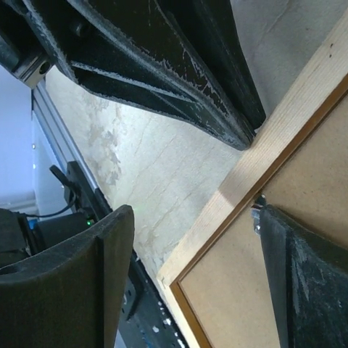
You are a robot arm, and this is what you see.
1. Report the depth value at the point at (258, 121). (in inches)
5.3 in
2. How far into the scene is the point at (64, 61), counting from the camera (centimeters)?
12.1 cm
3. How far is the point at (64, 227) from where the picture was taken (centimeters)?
34.5 cm
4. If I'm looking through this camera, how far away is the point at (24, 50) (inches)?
5.0 in
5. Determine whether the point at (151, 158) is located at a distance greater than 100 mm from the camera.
yes
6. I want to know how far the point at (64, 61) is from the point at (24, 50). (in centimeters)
1.8 cm
